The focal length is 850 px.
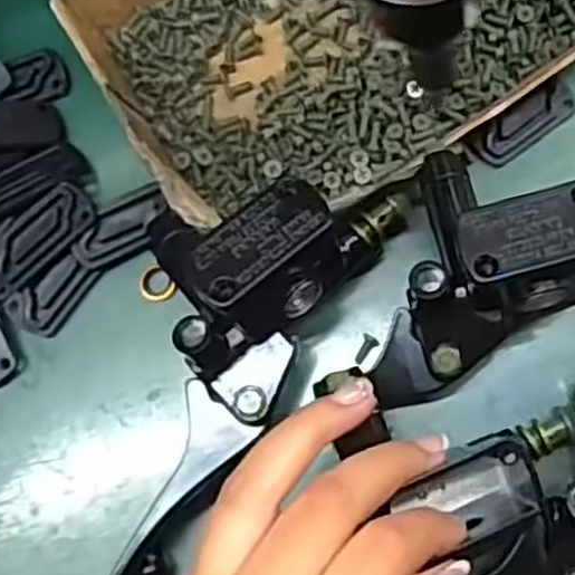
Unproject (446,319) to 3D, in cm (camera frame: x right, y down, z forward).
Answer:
(6.0, 1.2, 31.8)

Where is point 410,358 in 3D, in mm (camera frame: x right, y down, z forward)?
(48, 27, 327)

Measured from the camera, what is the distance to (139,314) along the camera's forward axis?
369 mm

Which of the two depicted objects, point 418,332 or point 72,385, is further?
point 72,385

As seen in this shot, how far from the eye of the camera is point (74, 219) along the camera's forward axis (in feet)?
1.197

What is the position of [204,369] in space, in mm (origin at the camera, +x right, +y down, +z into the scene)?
(-30, 29, 329)

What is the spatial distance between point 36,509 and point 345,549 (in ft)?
0.549

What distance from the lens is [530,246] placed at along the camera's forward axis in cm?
27.3

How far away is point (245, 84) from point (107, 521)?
0.190 meters

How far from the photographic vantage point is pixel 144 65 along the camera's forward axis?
1.241ft

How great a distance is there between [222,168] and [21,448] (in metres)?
0.139

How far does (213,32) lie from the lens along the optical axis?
0.380 m

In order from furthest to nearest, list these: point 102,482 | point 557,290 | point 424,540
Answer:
point 102,482 → point 557,290 → point 424,540

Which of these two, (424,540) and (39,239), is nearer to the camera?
(424,540)

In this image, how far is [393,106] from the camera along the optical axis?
35.3 centimetres

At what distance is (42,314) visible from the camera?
1.224ft

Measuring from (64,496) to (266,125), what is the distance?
6.74 inches

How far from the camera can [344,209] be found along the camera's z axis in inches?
12.90

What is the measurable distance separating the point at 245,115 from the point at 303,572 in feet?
0.656

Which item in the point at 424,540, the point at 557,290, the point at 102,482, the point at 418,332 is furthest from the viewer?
the point at 102,482

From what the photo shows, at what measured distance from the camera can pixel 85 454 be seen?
0.366m

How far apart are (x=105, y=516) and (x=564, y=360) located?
19.5 cm
